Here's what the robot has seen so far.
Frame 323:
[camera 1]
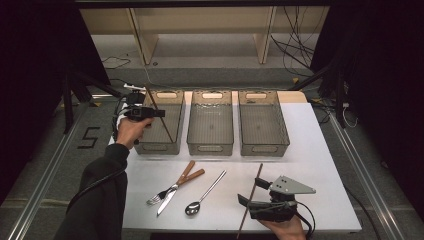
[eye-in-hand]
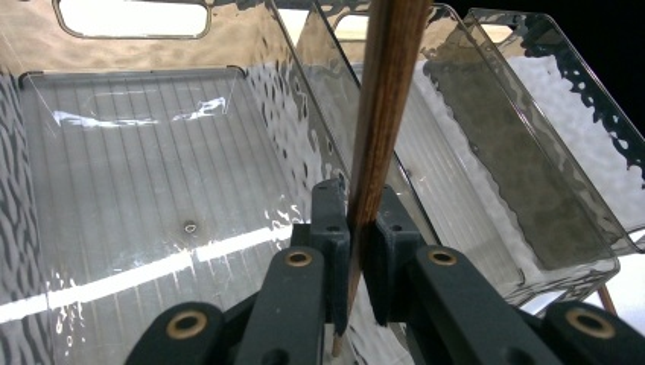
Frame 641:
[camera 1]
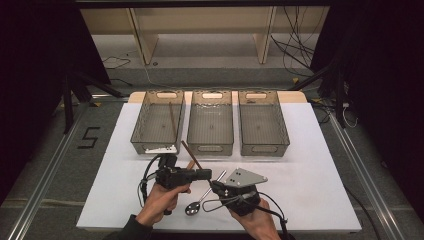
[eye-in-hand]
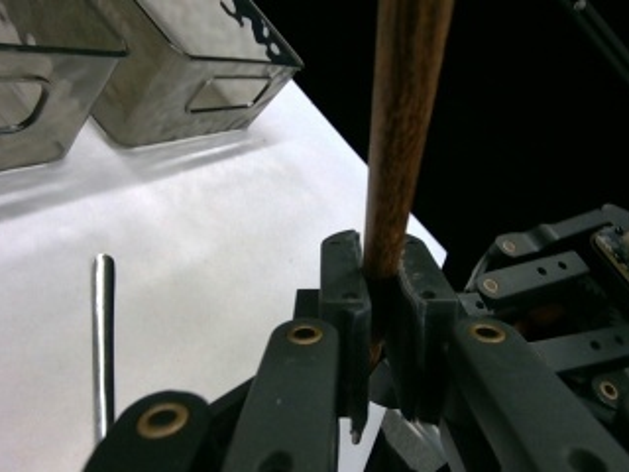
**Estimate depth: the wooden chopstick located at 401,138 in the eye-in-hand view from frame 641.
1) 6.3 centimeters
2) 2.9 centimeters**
1) 6.3 centimeters

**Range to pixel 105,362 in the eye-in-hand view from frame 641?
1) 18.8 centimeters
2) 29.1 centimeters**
1) 18.8 centimeters

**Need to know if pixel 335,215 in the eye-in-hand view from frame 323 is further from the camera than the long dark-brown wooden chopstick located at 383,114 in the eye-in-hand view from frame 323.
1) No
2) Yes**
2) Yes

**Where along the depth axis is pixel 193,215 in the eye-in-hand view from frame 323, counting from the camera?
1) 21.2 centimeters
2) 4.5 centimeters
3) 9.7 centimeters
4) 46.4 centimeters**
1) 21.2 centimeters

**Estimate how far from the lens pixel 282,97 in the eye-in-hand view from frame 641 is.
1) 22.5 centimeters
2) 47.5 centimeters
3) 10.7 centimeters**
2) 47.5 centimeters

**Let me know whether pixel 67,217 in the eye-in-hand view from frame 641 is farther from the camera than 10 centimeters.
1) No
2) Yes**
2) Yes

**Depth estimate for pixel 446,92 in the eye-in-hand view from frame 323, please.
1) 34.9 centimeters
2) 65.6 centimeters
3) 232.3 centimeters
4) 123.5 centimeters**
1) 34.9 centimeters

